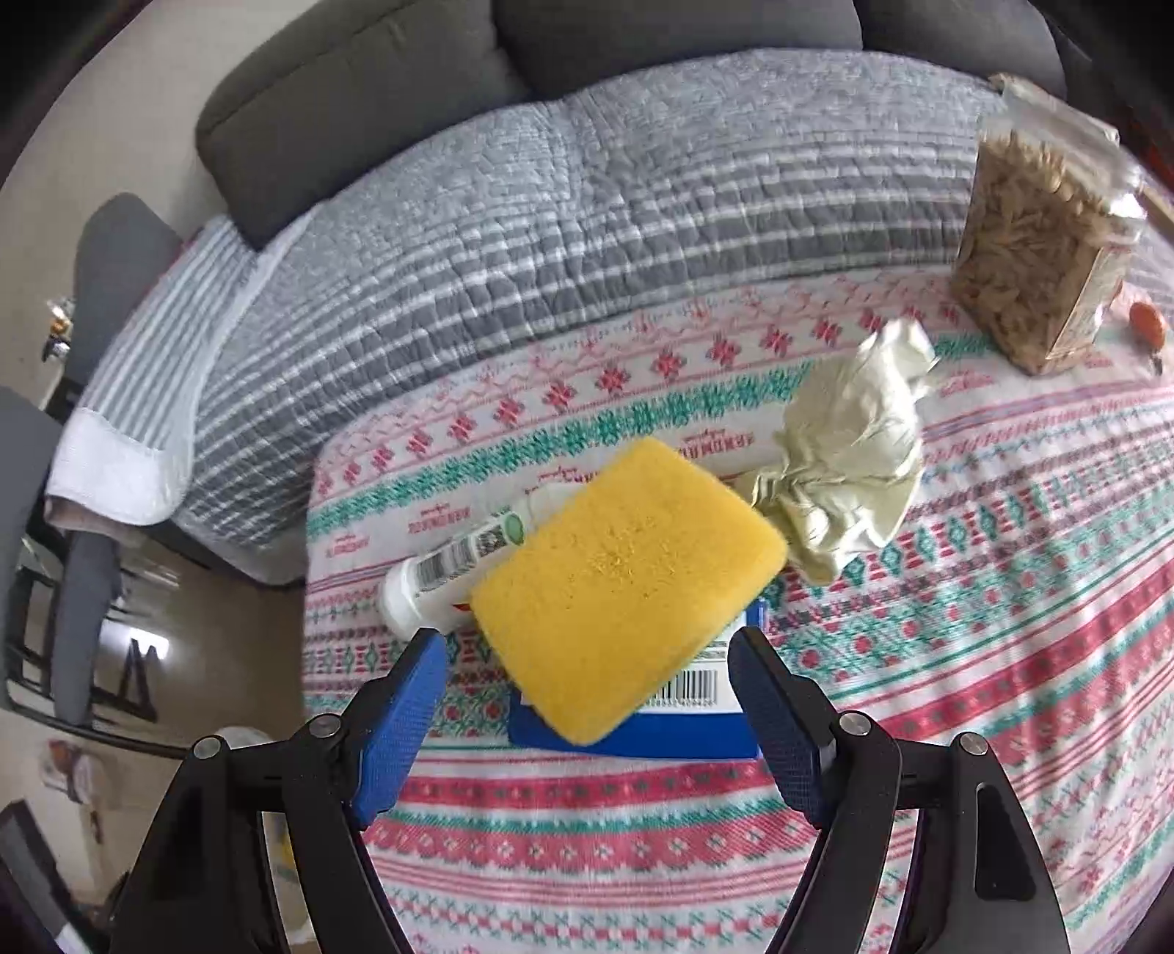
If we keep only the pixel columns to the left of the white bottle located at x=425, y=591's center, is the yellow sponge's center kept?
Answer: no
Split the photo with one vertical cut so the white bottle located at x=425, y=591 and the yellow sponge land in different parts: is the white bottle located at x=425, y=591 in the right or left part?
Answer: left
